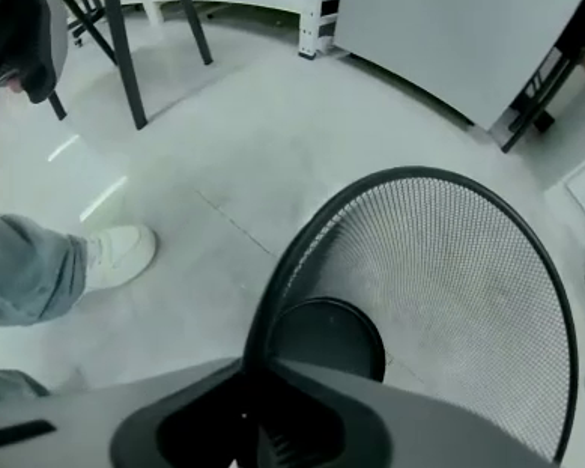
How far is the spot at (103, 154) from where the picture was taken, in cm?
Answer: 45.3 cm.
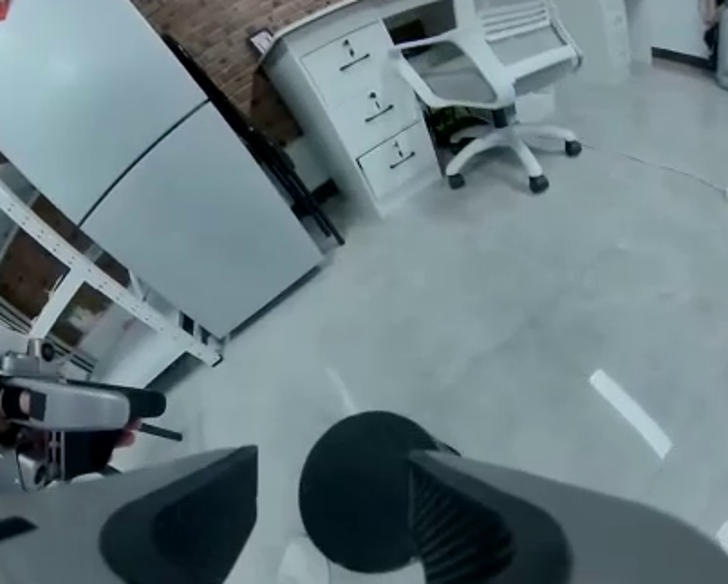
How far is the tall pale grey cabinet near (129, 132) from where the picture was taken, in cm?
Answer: 50.5 cm.
